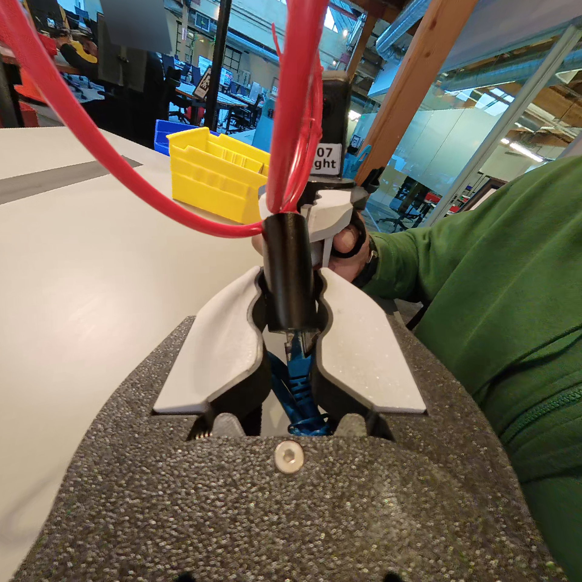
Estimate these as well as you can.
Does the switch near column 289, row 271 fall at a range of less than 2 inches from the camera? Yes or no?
No.

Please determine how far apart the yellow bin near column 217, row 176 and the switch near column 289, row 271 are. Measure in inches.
15.2

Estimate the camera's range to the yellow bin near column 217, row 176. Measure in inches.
16.4

